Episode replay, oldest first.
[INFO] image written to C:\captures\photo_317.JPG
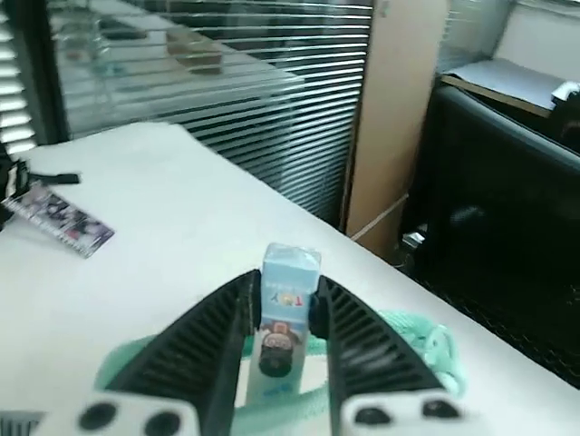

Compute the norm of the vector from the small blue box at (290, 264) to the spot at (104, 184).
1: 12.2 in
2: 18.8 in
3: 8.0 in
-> 2
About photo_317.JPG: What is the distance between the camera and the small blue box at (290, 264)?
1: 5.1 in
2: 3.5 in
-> 1
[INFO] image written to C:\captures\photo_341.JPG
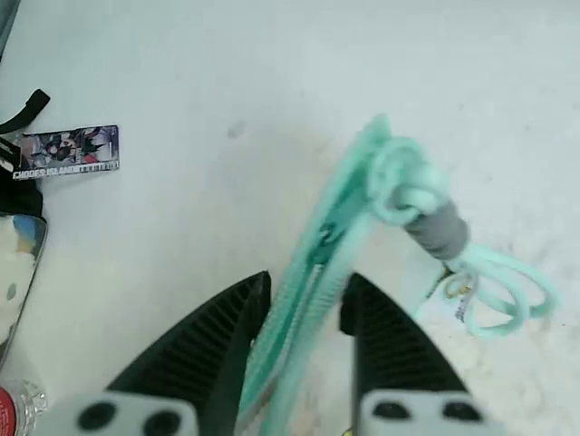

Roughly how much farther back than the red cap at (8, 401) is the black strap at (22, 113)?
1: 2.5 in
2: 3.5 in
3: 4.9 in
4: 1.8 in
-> 3
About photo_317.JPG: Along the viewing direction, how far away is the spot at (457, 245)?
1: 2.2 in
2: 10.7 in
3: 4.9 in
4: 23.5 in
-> 4
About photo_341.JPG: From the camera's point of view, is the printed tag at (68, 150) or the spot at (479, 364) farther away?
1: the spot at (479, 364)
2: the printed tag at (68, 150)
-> 2
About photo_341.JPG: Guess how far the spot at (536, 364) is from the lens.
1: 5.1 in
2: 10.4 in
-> 2
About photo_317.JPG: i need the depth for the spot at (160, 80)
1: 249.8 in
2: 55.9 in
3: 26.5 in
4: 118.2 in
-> 3
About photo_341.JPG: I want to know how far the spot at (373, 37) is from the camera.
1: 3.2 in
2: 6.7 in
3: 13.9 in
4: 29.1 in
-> 3
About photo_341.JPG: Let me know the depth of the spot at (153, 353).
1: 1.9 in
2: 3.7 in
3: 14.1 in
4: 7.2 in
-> 2
